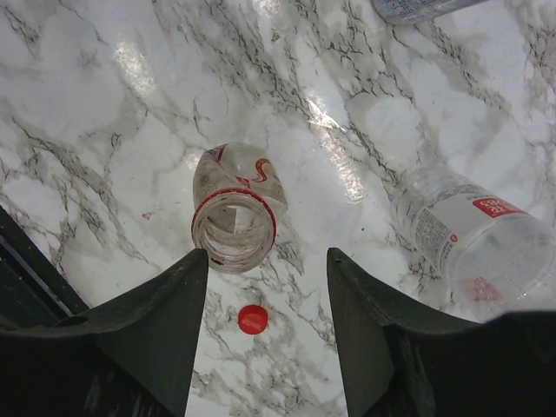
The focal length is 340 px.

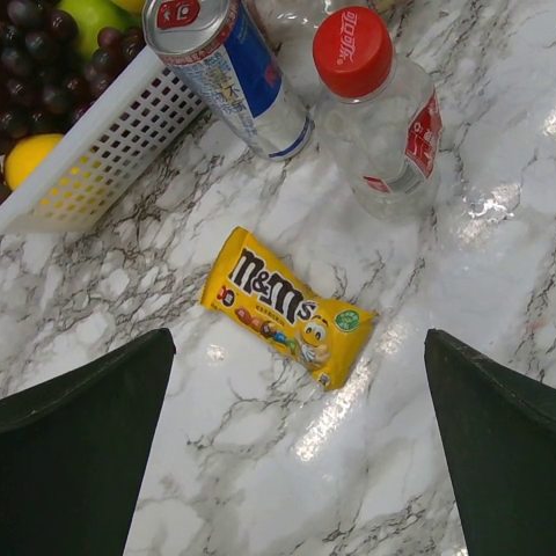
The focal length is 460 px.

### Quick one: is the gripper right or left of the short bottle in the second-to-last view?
Left

